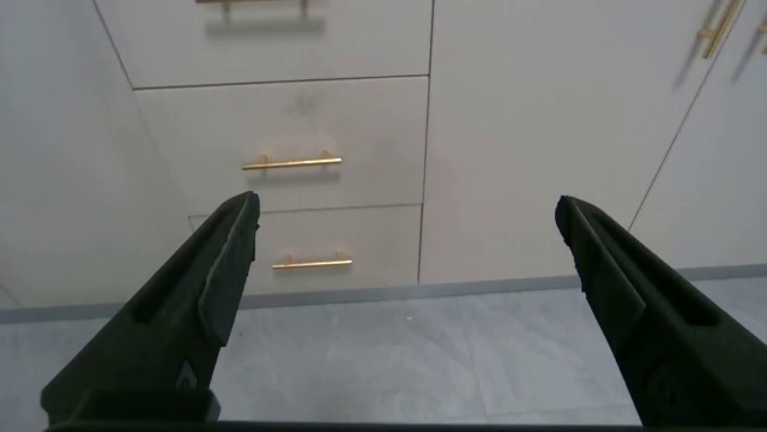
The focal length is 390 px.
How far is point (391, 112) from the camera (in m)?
0.618
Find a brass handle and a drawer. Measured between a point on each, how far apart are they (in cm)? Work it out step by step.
Brass handle: at (714, 35), depth ≈ 56.5 cm
Drawer: at (187, 43), depth ≈ 52.0 cm
Difference across the image ≈ 74.6 cm
Depth difference = 56.5 - 52.0 = 4.5 cm
Distance = √(difference across the image² + depth difference²) = √(74.6² + 4.5²) = 74.7 cm
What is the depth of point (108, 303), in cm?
86.3
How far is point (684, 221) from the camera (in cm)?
85.9
